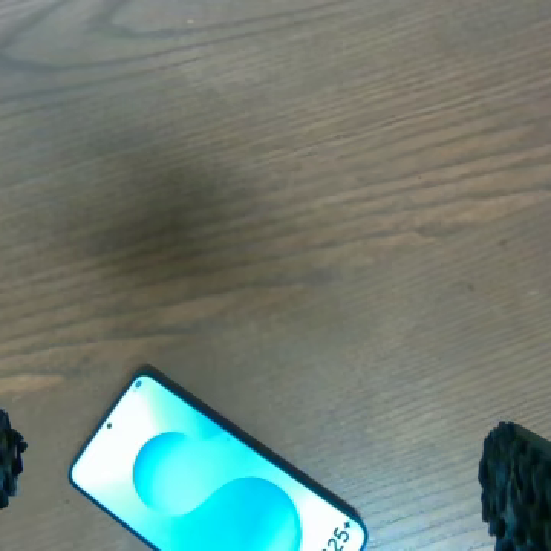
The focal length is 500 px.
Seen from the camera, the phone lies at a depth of 27.5 cm.
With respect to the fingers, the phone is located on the left.
